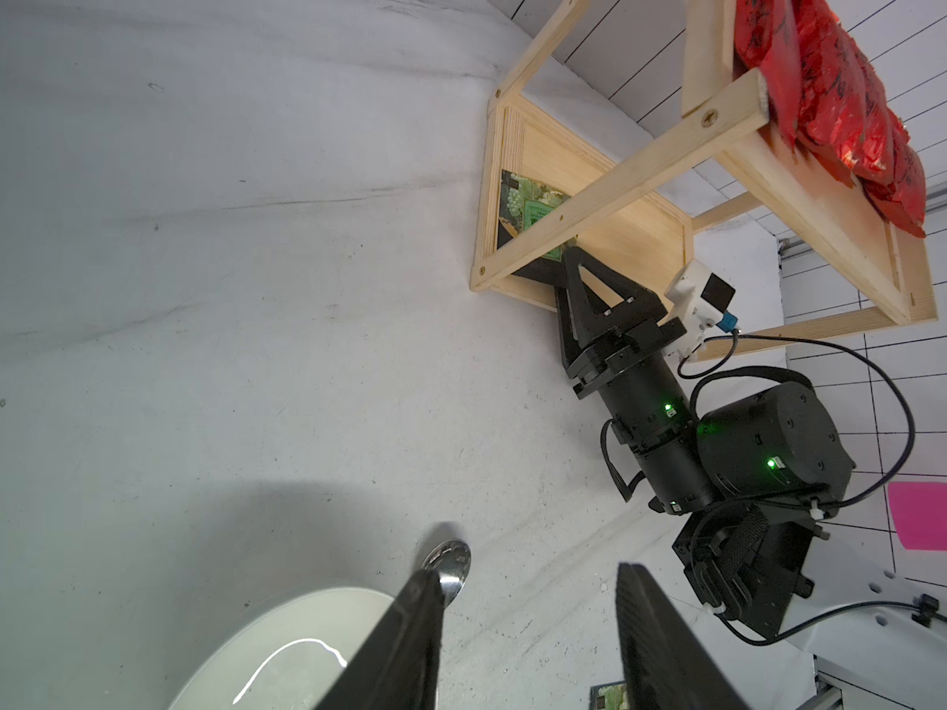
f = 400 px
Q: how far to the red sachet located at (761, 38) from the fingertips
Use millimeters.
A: 218 millimeters
